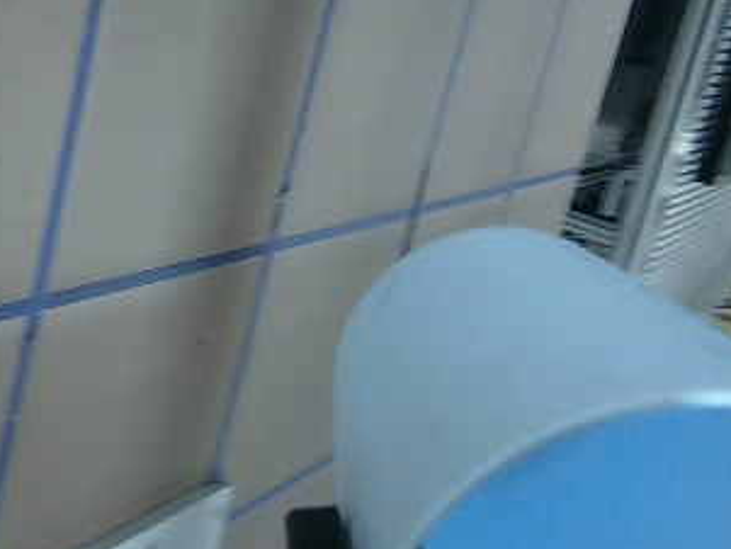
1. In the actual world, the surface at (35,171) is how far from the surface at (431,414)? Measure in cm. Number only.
47.4
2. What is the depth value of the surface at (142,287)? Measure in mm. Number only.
700
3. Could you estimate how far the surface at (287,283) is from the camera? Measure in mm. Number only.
868
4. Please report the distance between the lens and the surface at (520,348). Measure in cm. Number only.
14.5
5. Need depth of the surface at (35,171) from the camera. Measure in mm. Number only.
576
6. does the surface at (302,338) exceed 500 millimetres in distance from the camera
yes
